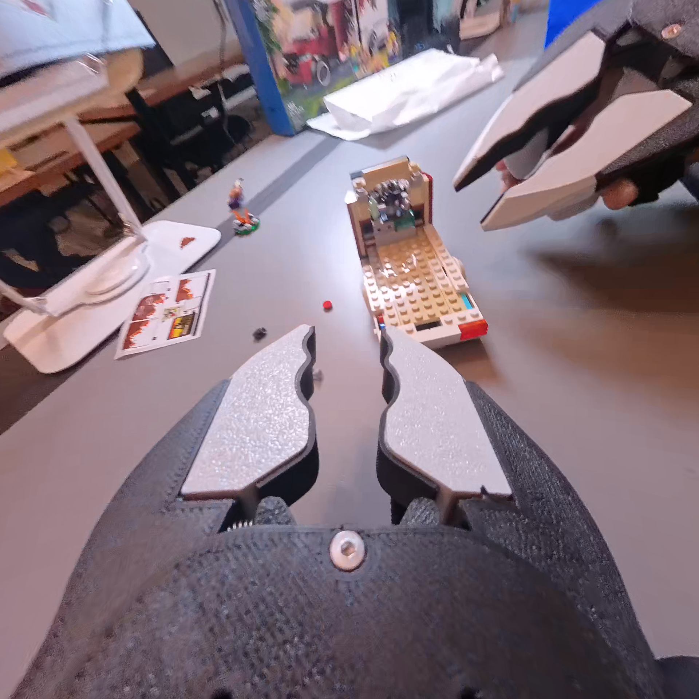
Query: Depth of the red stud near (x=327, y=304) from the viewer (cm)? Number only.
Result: 23.9
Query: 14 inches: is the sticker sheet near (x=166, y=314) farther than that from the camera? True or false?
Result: false
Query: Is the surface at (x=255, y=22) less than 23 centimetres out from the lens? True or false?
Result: false
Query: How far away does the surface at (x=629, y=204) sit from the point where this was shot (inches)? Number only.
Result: 6.4
